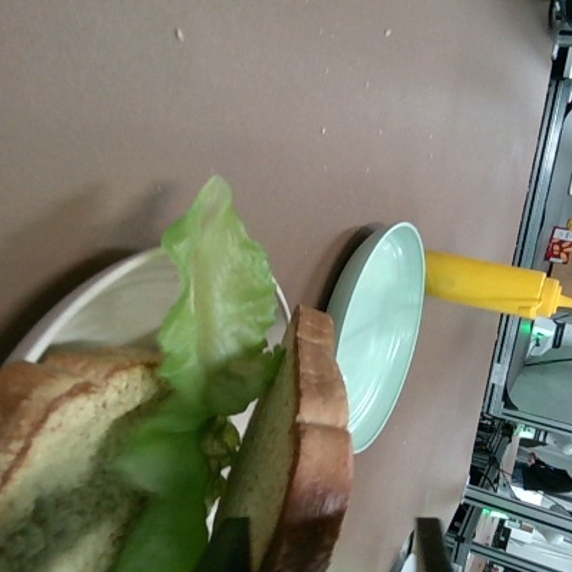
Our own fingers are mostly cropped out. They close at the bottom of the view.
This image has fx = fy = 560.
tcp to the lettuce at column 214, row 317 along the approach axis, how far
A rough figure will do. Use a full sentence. Ignoring sideways offset, the lettuce at column 214, row 317 is ahead of the fingertips along the tool axis by 5 cm.
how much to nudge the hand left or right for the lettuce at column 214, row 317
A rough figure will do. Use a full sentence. Compared with the fingertips, the lettuce at column 214, row 317 sits off to the side by 5 cm left.
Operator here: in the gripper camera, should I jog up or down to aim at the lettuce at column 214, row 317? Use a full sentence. Pointing the TCP at the lettuce at column 214, row 317 means moving it in the image up.
